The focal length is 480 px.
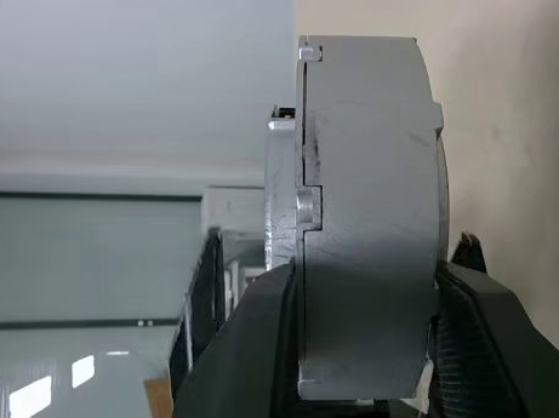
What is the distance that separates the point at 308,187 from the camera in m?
0.09

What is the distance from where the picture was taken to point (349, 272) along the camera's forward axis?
0.09 metres

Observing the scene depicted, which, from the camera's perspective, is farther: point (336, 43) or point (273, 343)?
point (336, 43)

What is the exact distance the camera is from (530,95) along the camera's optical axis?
0.18 metres

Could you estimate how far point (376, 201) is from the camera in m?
0.09

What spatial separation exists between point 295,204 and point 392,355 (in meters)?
0.04

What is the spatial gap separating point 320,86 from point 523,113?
4.89 inches

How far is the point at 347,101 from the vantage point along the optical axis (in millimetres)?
99

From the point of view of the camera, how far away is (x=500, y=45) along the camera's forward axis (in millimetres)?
202

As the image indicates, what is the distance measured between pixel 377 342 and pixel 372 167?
35 millimetres

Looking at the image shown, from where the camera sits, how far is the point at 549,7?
0.563ft

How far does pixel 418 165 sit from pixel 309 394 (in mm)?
54

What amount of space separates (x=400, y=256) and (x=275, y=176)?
0.106 feet

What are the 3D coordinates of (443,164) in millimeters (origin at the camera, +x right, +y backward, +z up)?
(32, -93, 9)

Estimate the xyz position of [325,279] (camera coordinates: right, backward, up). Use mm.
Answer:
(9, -90, -13)

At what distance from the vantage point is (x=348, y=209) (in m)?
0.09

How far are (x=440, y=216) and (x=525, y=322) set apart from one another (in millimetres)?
27

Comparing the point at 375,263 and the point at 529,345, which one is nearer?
the point at 529,345

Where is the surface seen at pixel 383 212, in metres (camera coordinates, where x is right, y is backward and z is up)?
(0.020, -0.089, -0.001)

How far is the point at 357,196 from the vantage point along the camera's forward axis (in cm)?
9.0
